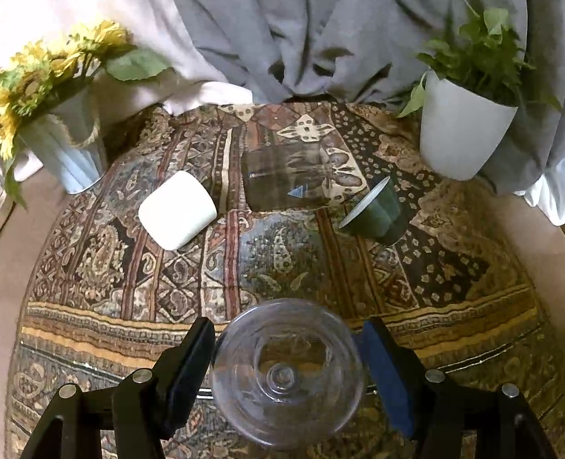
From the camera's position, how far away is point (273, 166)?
0.947 ft

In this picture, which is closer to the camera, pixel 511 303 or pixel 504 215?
pixel 511 303

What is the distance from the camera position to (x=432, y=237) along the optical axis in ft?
0.963

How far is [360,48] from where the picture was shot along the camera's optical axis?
31.6 cm

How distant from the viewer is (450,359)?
0.201 metres

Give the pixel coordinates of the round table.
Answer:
[561,259]

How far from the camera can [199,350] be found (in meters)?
0.091

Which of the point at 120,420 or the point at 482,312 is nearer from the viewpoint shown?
the point at 120,420

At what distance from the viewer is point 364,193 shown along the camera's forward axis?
343mm

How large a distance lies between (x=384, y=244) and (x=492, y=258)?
0.153 meters

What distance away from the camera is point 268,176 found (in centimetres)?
28.5

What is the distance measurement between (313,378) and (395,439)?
15.0cm

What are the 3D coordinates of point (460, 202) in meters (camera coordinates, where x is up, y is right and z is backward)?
(0.042, 0.249, -0.330)

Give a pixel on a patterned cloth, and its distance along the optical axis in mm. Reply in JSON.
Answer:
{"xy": [247, 268], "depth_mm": 276}

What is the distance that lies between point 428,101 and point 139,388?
1.379 feet

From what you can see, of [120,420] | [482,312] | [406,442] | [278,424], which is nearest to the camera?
[120,420]

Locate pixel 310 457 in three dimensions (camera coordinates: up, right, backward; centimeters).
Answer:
(-17.4, 2.1, -15.9)

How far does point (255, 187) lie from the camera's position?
0.959 ft

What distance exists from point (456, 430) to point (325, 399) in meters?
0.057
